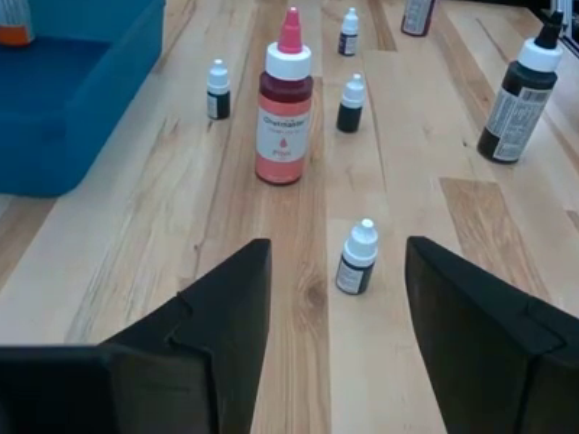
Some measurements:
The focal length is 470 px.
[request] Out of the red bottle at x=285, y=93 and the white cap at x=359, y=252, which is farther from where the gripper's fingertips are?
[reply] the red bottle
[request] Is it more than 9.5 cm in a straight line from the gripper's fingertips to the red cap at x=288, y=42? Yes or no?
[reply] yes
